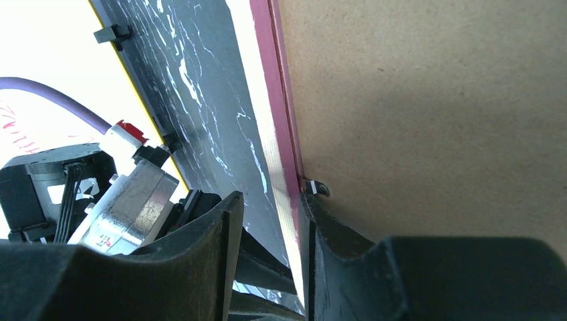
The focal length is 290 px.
How far sideways must you move the gripper to be aligned with the white strip at [286, 221]? Tell me briefly.
My estimate is 0.9 cm to the right.
how far ahead along the gripper direction is the white strip at [286, 221]
Tell me briefly.
About 0.5 cm.
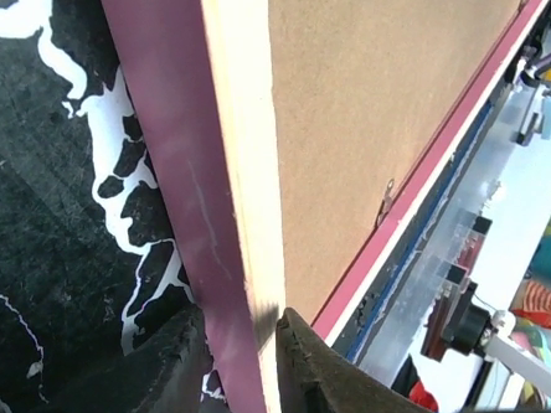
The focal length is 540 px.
How far sideways must you move the gripper to be aligned with the brown backing board at [390, 16]? Tell me briefly.
My estimate is 4.8 cm to the right.
how far ahead along the gripper direction is the brown backing board at [390, 16]
Tell me briefly.
About 7.9 cm.
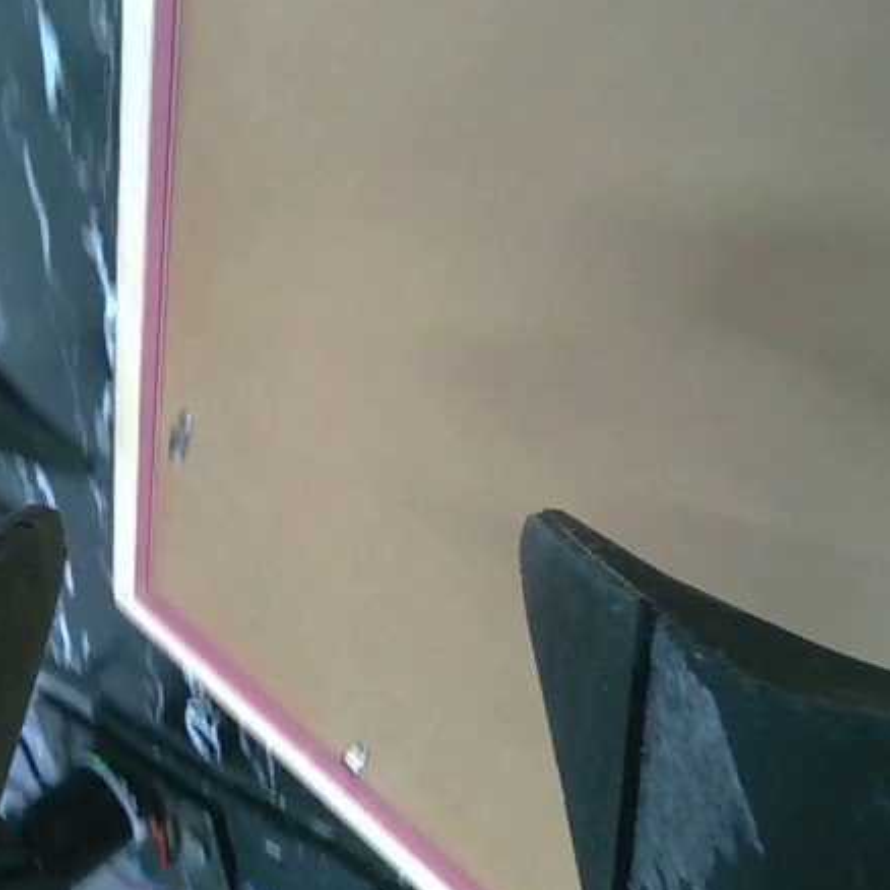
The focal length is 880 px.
How far sideways must you move the gripper to be aligned with the brown backing board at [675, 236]? Tell me briefly.
My estimate is 8.3 cm to the right.
how far ahead along the gripper direction is the white strip at [137, 342]
Tell me briefly.
About 15.7 cm.
